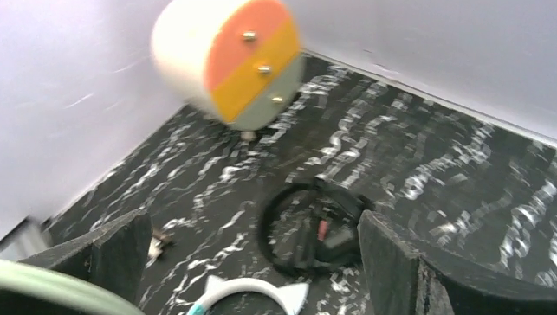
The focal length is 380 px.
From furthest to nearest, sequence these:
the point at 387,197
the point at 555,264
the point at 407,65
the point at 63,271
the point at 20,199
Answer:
the point at 20,199 > the point at 407,65 > the point at 387,197 > the point at 555,264 > the point at 63,271

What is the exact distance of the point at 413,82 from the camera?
745mm

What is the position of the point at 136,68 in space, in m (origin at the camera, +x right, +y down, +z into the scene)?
(-0.323, -0.201, 0.855)

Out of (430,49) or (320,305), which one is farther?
(430,49)

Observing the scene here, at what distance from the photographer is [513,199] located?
1.838 ft

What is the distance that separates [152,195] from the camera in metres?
0.775

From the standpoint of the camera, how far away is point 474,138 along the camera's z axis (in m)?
0.642

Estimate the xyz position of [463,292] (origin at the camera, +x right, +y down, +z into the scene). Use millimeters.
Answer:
(33, 24, 66)

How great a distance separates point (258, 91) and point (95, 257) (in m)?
0.630

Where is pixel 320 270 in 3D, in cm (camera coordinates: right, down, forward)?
(6.2, 16.9, 55.6)

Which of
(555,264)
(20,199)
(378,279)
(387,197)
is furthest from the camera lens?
(20,199)

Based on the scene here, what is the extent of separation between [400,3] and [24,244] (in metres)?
0.899

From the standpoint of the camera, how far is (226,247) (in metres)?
0.648

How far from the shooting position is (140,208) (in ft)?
2.489

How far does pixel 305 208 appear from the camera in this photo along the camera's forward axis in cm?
65.2

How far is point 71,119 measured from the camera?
803 millimetres

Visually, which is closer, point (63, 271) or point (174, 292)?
point (63, 271)

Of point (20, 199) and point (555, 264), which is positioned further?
point (20, 199)

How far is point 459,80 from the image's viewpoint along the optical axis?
0.678m

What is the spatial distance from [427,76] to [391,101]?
0.078 metres

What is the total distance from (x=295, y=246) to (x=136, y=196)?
38.1 cm

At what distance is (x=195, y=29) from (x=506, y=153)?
0.547 metres

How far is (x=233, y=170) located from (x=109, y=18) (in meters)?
0.401
